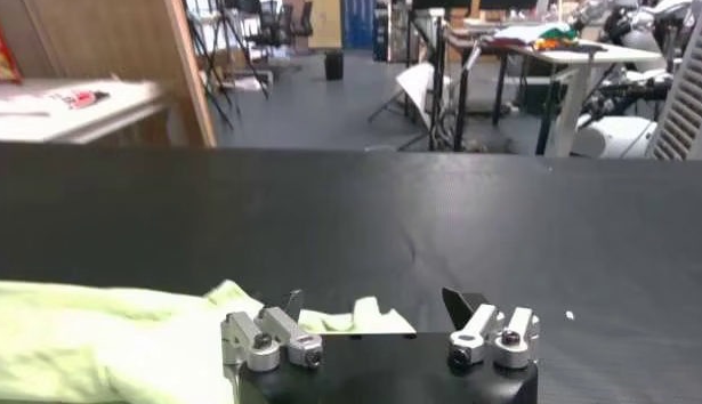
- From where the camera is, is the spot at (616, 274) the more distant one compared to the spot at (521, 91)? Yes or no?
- no
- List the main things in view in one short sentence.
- A pale yellow-green cloth and a gripper are at a black table, with desks, chairs and a dark bin in the room behind.
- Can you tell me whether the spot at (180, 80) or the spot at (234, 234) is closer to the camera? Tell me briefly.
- The spot at (234, 234), I think.
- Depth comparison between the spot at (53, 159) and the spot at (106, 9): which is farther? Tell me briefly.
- It's the spot at (106, 9).
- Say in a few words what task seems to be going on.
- Handling a piece of cloth, perhaps folding it
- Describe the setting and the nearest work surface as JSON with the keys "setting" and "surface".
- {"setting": "indoor workshop or lab-like room", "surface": "black tabletop"}
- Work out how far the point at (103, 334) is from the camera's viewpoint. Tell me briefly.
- I'd say 25.5 centimetres.
